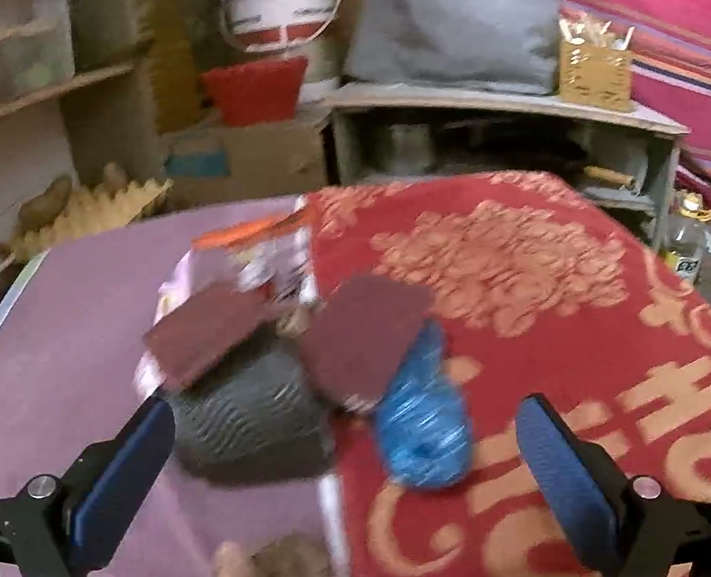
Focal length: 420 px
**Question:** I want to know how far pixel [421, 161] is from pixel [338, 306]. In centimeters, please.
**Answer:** About 74.7 centimeters, straight-line.

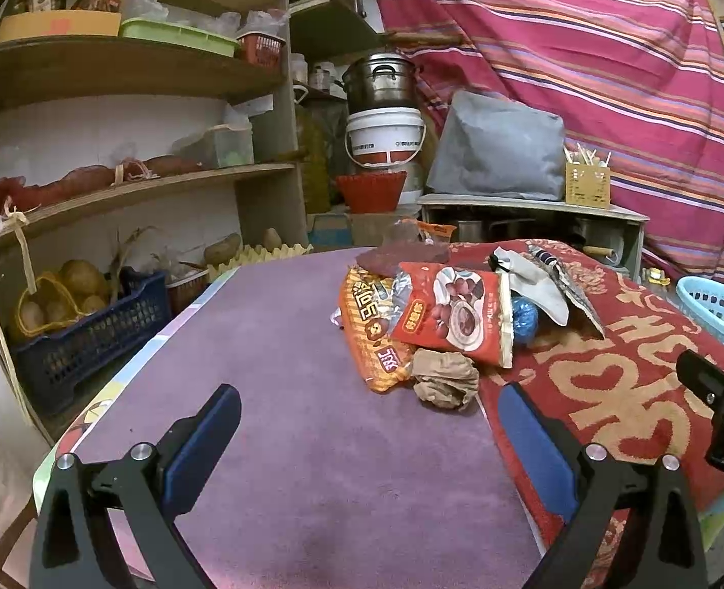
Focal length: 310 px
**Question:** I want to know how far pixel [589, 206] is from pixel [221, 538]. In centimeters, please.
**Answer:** About 105.7 centimeters, straight-line.

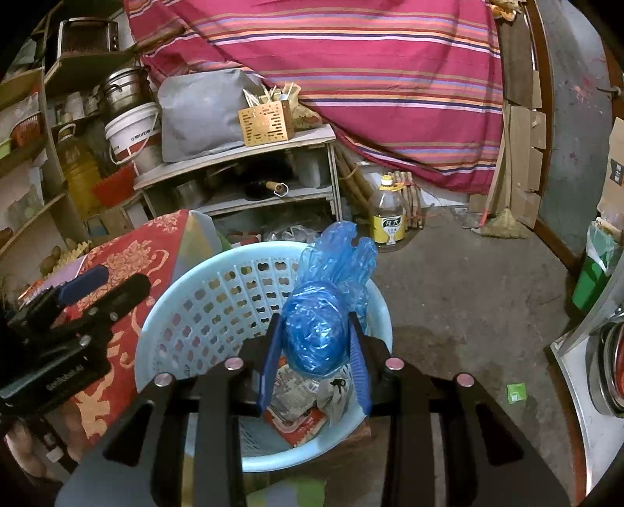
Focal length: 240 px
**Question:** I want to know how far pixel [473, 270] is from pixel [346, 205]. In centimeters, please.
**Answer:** About 64.6 centimeters, straight-line.

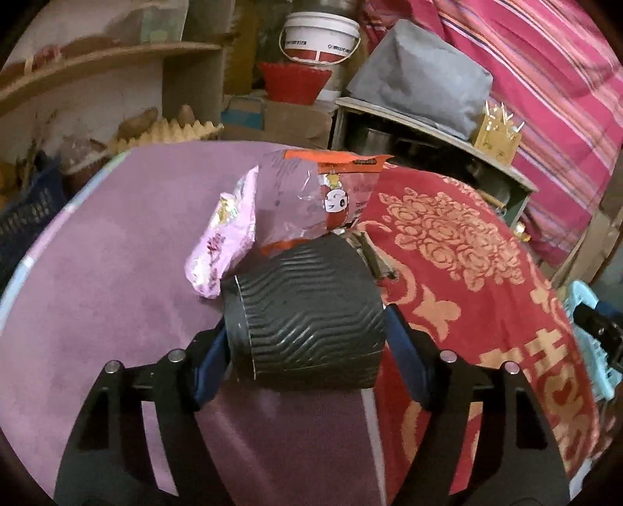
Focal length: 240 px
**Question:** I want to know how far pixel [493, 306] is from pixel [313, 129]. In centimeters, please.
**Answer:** About 57.3 centimeters, straight-line.

